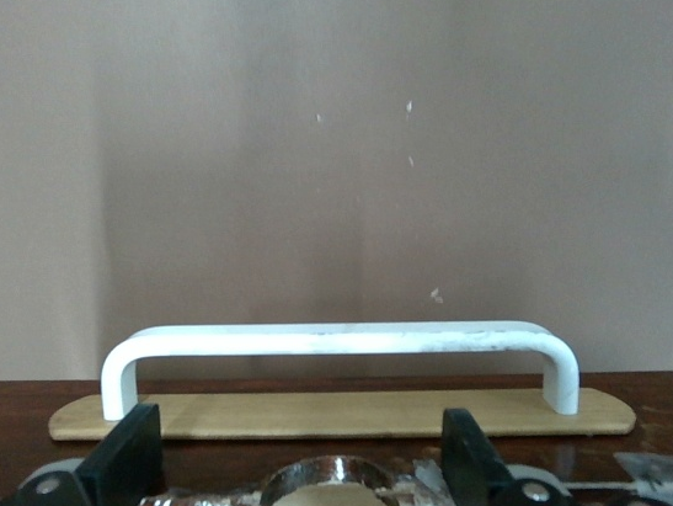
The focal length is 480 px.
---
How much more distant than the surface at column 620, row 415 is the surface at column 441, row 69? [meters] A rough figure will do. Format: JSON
{"result_m": 0.09}
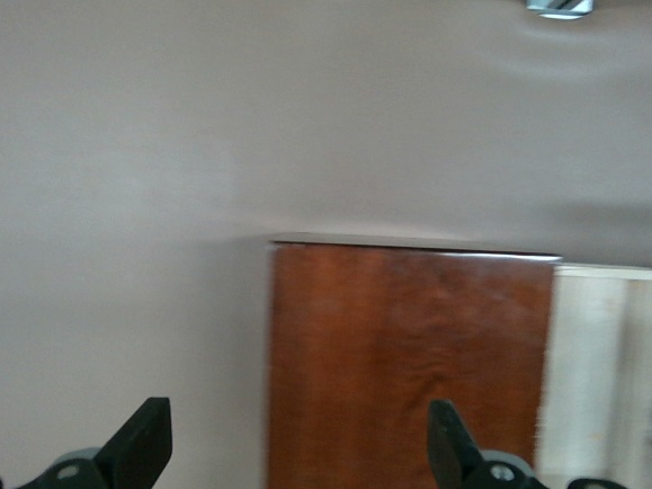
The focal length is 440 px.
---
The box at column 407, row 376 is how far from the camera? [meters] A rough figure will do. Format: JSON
{"result_m": 0.39}
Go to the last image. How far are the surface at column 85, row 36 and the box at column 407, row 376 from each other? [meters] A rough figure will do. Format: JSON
{"result_m": 0.59}
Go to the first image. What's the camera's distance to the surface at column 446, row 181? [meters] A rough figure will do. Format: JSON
{"result_m": 0.30}
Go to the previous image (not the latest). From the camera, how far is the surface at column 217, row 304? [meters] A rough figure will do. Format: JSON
{"result_m": 0.32}
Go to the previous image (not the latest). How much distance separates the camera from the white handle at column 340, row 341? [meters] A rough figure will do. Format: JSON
{"result_m": 0.20}
